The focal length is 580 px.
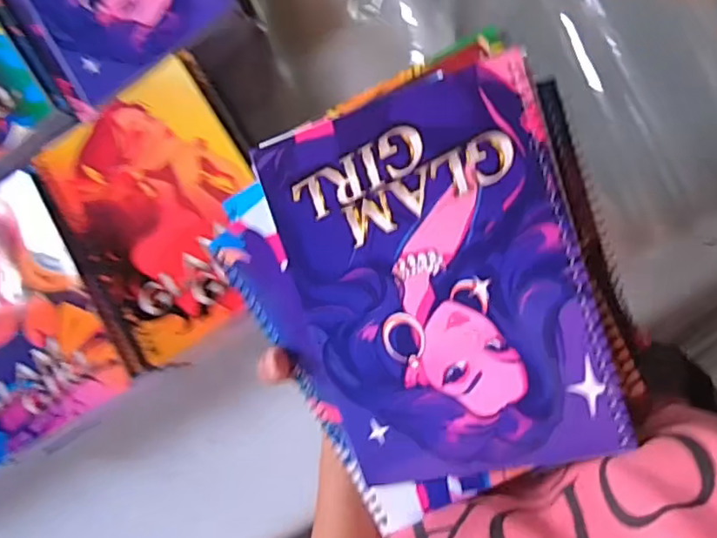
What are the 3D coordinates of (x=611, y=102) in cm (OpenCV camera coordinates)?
(20.7, -13.6, 47.1)

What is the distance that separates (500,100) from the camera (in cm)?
27.7

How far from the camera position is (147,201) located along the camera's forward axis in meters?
0.47

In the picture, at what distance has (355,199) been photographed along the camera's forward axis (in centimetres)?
30.3

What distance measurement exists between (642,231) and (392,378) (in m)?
0.28

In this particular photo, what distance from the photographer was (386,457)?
0.33m

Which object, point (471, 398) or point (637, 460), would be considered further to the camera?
point (471, 398)

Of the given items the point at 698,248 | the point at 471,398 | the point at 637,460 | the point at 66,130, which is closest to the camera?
the point at 637,460

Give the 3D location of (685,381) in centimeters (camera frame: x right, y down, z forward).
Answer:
(32.5, 11.2, 57.0)

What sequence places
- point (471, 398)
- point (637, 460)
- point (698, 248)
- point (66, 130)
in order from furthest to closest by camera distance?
point (66, 130), point (698, 248), point (471, 398), point (637, 460)

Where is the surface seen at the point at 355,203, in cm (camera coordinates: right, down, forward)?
(-0.1, -3.4, 30.3)

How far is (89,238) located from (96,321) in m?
0.07

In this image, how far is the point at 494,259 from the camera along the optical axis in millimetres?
283

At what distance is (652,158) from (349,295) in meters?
0.30

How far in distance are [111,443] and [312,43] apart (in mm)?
415

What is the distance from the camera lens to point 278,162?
31.4cm

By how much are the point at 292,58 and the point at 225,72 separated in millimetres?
59

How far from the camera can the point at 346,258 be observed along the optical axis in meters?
0.31

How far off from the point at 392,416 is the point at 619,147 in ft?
1.00

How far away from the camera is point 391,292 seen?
0.30 meters

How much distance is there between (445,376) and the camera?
30.4cm

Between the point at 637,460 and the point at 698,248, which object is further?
the point at 698,248
